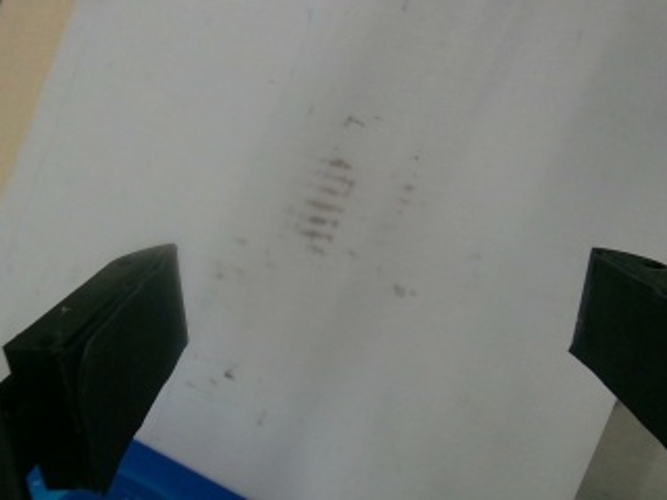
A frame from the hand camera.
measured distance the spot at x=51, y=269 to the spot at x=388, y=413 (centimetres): 29.6
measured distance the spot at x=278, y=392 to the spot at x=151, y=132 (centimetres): 22.9
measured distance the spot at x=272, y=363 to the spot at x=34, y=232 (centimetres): 23.1
